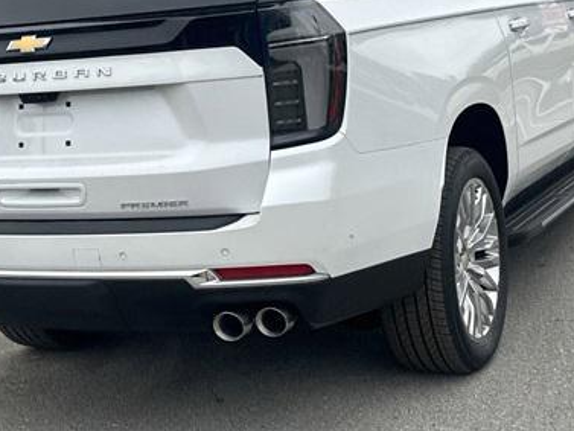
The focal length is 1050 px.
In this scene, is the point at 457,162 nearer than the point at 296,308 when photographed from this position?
No

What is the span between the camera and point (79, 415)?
160 inches

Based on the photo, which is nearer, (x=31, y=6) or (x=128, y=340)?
(x=31, y=6)

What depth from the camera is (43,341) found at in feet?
15.3

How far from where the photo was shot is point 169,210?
10.7 feet

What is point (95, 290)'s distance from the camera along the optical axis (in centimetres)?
331

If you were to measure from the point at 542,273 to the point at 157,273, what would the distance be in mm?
2808

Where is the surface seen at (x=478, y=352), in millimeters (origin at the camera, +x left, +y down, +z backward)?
(-729, 521, -4100)

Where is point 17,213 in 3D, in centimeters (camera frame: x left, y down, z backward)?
(89, 0, -343)

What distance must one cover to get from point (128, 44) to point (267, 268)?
81 cm

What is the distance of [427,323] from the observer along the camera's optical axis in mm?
3861

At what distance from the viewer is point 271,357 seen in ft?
14.7

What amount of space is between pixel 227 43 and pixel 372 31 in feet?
1.69

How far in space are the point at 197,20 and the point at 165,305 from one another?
0.89m

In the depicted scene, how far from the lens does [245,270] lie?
126 inches

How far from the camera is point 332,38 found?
3200 millimetres

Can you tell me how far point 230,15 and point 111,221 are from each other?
0.75m

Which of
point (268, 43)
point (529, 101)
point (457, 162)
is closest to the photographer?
point (268, 43)

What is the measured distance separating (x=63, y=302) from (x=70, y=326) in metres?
0.13

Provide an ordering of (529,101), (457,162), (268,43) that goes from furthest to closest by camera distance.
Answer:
1. (529,101)
2. (457,162)
3. (268,43)

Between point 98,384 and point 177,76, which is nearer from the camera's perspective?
point 177,76

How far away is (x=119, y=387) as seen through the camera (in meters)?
4.29

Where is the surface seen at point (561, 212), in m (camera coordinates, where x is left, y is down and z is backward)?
(-1.27, -0.02, -4.97)
